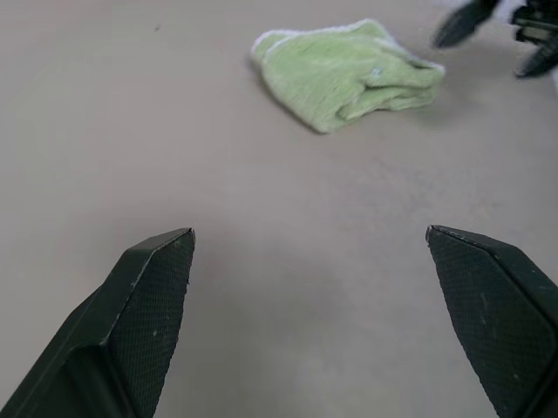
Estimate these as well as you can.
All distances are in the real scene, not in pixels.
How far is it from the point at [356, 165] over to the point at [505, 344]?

Approx. 21.9 cm.

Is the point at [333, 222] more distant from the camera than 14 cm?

Yes.

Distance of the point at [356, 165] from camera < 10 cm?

No.

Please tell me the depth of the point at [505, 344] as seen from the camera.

Approx. 6.8 cm.

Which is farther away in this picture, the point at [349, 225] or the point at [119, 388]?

The point at [349, 225].

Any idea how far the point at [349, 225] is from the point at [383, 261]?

Approx. 3.4 cm.

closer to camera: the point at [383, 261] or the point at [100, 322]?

The point at [100, 322].

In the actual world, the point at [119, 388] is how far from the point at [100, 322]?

Approx. 1.2 cm.

